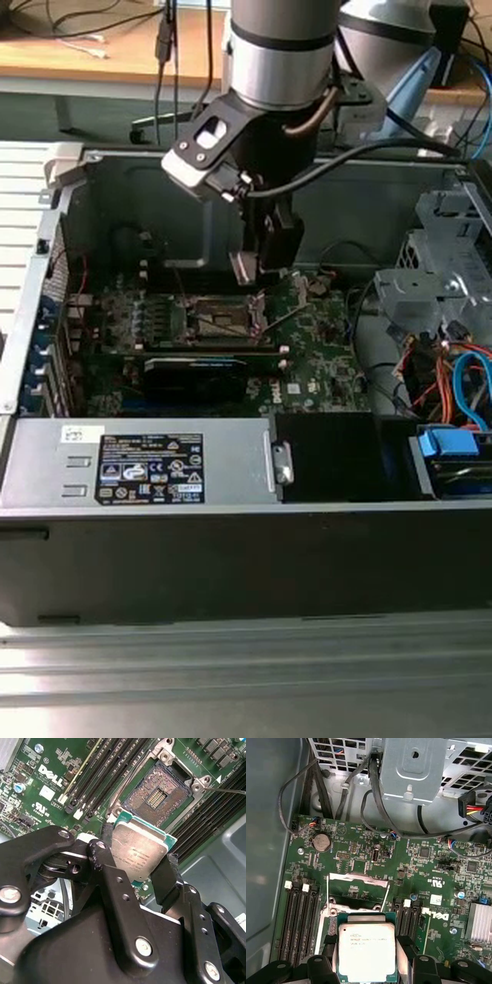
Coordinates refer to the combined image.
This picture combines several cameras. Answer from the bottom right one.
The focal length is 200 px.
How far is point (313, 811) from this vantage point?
258 millimetres

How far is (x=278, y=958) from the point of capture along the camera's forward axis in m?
0.234

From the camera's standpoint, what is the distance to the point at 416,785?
0.537ft

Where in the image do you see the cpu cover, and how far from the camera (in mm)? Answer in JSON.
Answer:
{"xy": [357, 877], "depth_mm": 241}

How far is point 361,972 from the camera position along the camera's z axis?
0.144m

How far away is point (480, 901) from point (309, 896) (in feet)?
0.654

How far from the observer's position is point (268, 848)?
19.4cm

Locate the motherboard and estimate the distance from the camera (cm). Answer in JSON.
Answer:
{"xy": [437, 892], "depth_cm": 24.6}

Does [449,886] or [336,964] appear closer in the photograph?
[336,964]

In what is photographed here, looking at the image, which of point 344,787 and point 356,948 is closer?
point 356,948

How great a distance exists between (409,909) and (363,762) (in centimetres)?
17.0

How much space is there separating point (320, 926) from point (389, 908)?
0.278 ft

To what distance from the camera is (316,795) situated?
0.257m

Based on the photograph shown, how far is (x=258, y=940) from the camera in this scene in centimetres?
20.3

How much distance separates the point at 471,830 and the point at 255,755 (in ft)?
0.810

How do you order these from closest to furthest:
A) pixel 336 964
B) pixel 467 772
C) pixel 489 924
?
pixel 336 964
pixel 467 772
pixel 489 924

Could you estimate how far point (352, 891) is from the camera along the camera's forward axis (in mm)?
241

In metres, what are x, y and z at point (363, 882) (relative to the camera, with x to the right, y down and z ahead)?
(-0.007, 0.026, 0.241)

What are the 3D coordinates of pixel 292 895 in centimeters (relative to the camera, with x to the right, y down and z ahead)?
(-9.1, 4.0, 23.3)
